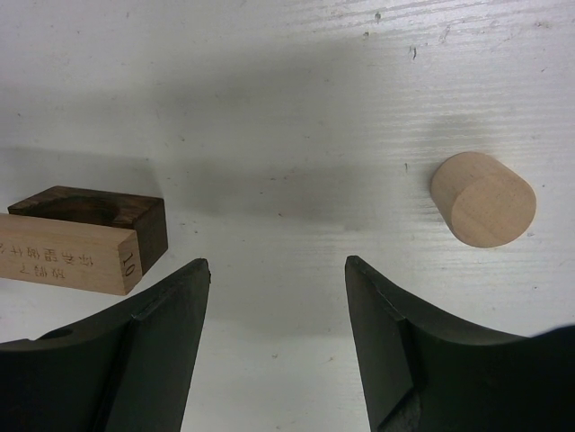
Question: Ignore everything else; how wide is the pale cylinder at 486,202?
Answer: about 3.7 cm

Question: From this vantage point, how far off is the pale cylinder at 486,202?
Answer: about 12.0 cm

